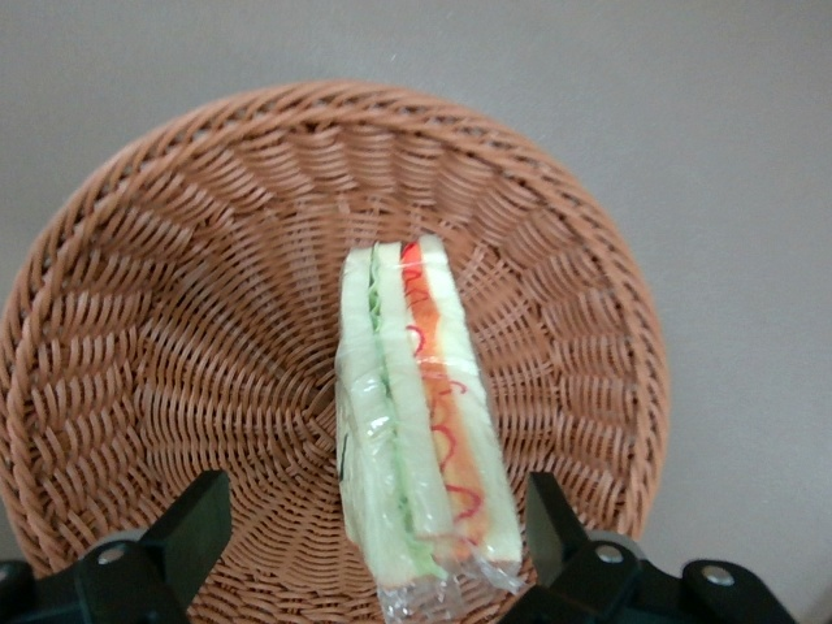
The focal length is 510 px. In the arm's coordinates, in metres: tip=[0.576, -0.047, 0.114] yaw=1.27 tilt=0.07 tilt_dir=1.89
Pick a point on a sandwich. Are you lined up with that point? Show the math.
Sandwich: at (416, 428)
Going straight down, the gripper lands at: (382, 480)
Error right in the image ≈ 0.012 m
Error up in the image ≈ 0.013 m
Image right, in the arm's axes = (cos(yaw), sin(yaw)) = (cos(1.27), sin(1.27)) = (0.296, 0.955)
Image up, in the arm's axes = (-sin(yaw), cos(yaw)) = (-0.955, 0.296)
Move = error right * image right + error up * image up = 0.012 * (0.296, 0.955) + 0.013 * (-0.955, 0.296) = (-0.009, 0.015) m
Target = tip + move = (0.576, -0.047) + (-0.009, 0.015) = (0.567, -0.032) m
Length of the move = sqrt((-0.009)^2 + 0.015^2) = 0.017 m
Lined up (within 0.02 m)? 0.017 < 0.02, so yes
